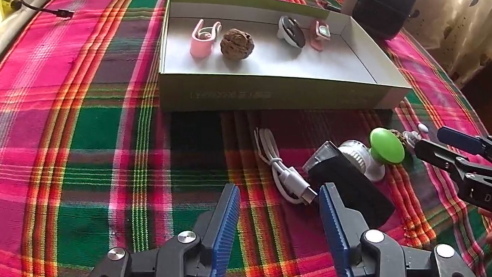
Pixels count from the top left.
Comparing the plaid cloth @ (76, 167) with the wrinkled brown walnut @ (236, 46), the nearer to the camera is the plaid cloth.
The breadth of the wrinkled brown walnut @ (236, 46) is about 0.03 meters.
